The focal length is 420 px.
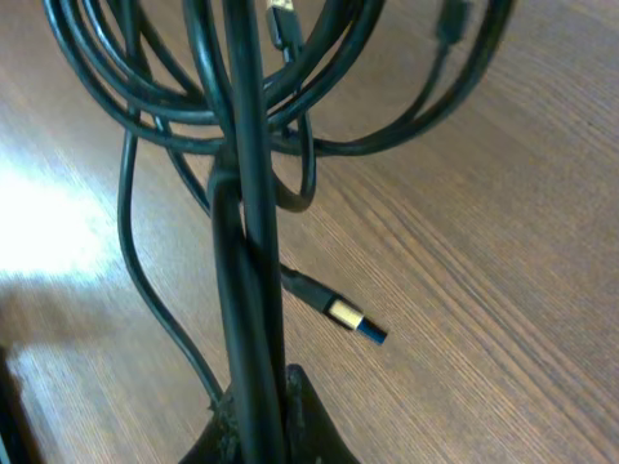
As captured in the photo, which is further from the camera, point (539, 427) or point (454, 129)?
point (454, 129)

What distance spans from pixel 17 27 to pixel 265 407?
663mm

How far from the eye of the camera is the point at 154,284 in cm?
35.3

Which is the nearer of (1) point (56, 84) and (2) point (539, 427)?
(2) point (539, 427)

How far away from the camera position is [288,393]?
7.5 cm

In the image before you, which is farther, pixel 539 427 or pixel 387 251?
pixel 387 251

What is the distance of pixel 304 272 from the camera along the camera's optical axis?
0.335 meters

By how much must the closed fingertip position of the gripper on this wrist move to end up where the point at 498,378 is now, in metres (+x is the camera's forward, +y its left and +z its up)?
(0.192, -0.132, -0.062)

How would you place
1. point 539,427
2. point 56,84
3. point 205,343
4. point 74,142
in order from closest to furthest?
1. point 539,427
2. point 205,343
3. point 74,142
4. point 56,84

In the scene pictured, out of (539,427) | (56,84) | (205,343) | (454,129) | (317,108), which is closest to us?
(539,427)

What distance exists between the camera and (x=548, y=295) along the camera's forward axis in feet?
0.987

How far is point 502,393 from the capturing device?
0.283 m

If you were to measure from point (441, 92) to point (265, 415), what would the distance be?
14.33 inches

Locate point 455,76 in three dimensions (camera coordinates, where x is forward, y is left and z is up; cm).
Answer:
(37.9, -12.8, 13.7)

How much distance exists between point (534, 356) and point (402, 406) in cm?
9.3

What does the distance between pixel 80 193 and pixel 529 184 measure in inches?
15.88

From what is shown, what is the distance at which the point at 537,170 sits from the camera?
0.335 m

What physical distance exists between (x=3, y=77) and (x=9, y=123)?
79 mm

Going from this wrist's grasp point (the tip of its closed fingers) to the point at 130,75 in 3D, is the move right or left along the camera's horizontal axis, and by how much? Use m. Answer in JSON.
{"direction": "left", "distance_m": 0.054}

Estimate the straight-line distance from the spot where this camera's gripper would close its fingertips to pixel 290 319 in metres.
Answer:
0.232

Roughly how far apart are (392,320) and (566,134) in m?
0.202

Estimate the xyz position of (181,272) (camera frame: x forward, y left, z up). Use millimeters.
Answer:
(353, 111, -35)

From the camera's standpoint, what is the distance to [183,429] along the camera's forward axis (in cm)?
30.6

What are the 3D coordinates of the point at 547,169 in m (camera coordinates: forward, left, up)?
(0.334, -0.182, 0.048)

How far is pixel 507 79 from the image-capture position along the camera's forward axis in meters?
0.370

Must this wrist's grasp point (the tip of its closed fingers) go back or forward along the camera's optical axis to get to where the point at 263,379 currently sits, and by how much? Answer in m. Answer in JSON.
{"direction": "back", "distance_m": 0.025}

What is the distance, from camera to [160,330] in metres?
0.337
